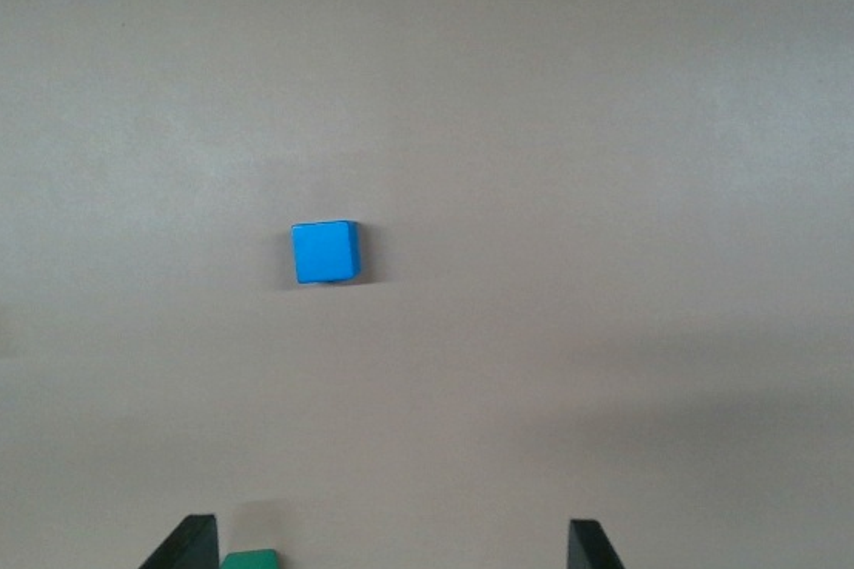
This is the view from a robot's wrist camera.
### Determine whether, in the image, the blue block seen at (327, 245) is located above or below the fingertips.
Above.

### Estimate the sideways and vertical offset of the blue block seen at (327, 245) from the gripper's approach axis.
Left 7.9 centimeters / up 8.0 centimeters.

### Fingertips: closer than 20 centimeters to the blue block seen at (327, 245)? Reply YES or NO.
NO.

